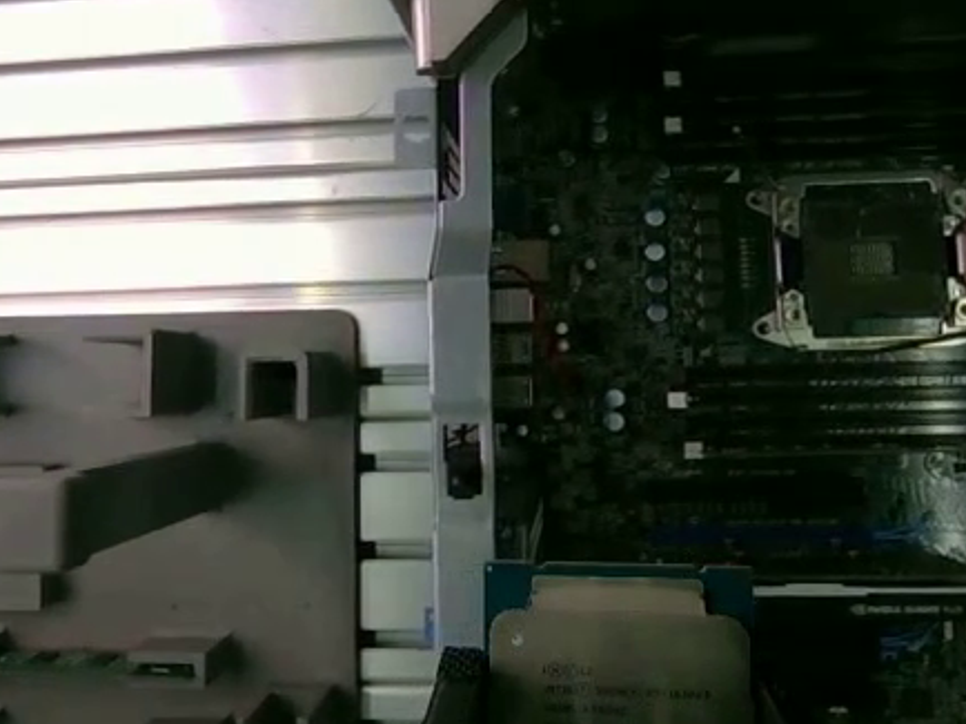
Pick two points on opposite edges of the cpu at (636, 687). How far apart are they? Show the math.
Real span ~ 4.2 cm
Edges: (490, 687), (755, 687)
Span in pixels = 755 - 490 = 265 px
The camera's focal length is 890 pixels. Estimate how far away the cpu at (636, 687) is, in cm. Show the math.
Depth = focal length * real span / span in pixels = 890 * 4.2 / 265 = 14.1 cm
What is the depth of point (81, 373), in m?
0.416
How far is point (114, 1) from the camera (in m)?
0.443
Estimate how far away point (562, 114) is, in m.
0.385
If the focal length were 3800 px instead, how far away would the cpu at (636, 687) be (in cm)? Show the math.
Depth = focal length * real span / span in pixels = 3800 * 4.2 / 265 = 60.2 cm
